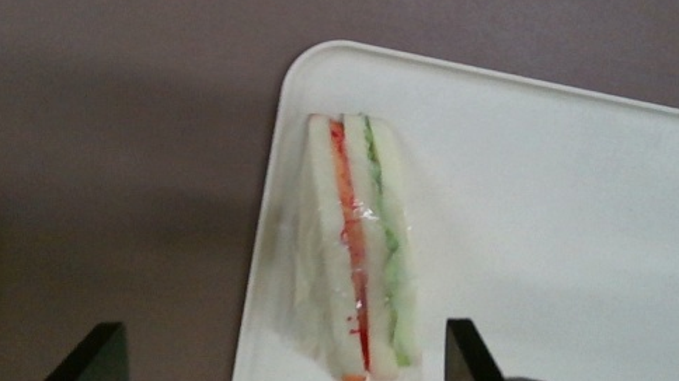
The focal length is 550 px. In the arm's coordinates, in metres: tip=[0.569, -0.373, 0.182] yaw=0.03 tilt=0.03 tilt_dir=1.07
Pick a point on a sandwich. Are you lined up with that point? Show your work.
Sandwich: pixel (357, 257)
Going straight down, the gripper lands at: (330, 206)
Offset right in the image ≈ 0.014 m
Offset up in the image ≈ -0.026 m
Image right, in the arm's axes = (cos(yaw), sin(yaw)) = (cos(0.03), sin(0.03)) = (1.000, 0.030)
Image up, in the arm's axes = (-sin(yaw), cos(yaw)) = (-0.030, 1.000)
Move = offset right × image right + offset up × image up = 0.014 × (1.000, 0.030) + (-0.026) × (-0.030, 1.000) = (0.015, -0.026) m
New position = tip + move = (0.569, -0.373) + (0.015, -0.026) = (0.584, -0.399) m
Distance to move = √(0.015² + (-0.026)²) = 0.030 m
Lined up (within 0.02 m)? 0.030 ≥ 0.02, so no
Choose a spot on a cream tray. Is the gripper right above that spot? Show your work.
Cream tray: pixel (606, 226)
Going straight down, the gripper lands at: (330, 206)
Offset right in the image ≈ 0.174 m
Offset up in the image ≈ -0.024 m
Image right, in the arm's axes = (cos(yaw), sin(yaw)) = (cos(0.03), sin(0.03)) = (1.000, 0.030)
Image up, in the arm's axes = (-sin(yaw), cos(yaw)) = (-0.030, 1.000)
Move = offset right × image right + offset up × image up = 0.174 × (1.000, 0.030) + (-0.024) × (-0.030, 1.000) = (0.175, -0.019) m
New position = tip + move = (0.569, -0.373) + (0.175, -0.019) = (0.744, -0.392) m
Distance to move = √(0.175² + (-0.019)²) = 0.176 m
Lined up (within 0.02 m)? 0.176 ≥ 0.02, so no
